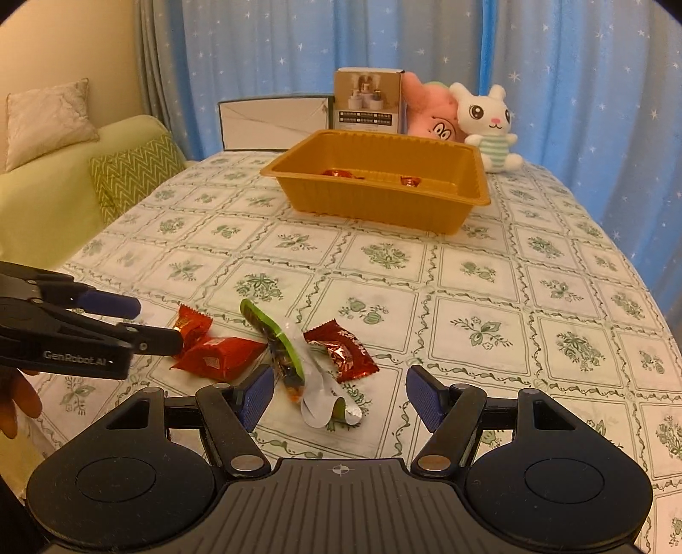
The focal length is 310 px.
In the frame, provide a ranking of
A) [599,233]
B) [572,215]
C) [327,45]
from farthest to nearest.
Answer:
[327,45] > [572,215] > [599,233]

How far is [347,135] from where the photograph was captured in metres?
0.487

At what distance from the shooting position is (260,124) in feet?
2.037

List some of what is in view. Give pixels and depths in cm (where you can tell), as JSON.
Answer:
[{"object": "dark red wrapped candy", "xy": [345, 347], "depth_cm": 21.8}, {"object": "green-edged clear packet", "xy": [279, 341]}, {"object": "orange tray", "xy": [384, 205], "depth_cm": 35.6}]

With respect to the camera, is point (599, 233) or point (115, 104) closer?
point (599, 233)

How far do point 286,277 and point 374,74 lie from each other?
1.555 ft

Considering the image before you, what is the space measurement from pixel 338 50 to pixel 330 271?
87.6 cm

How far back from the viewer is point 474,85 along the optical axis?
0.610m

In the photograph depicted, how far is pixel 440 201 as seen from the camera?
32.3cm

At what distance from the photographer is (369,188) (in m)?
0.340

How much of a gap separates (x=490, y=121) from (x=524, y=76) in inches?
10.19

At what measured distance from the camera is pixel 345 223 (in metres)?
0.387

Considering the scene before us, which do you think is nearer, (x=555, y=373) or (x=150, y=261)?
(x=555, y=373)

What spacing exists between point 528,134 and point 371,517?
0.864 m

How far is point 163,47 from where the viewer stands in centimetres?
96.5

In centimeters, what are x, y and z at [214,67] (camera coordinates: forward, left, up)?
(100.4, 52.1, 94.9)

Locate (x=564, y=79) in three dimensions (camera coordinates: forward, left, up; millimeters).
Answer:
(508, -561, 539)

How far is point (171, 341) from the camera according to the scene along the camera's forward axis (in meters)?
0.190
